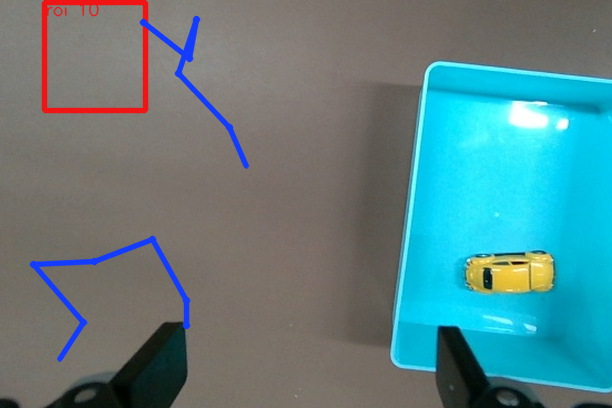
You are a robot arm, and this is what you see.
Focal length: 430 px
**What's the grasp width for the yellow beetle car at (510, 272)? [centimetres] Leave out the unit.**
4.5

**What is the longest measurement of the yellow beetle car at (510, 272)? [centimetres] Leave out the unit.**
10.2

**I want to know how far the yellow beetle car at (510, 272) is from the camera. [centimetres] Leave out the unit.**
49.5

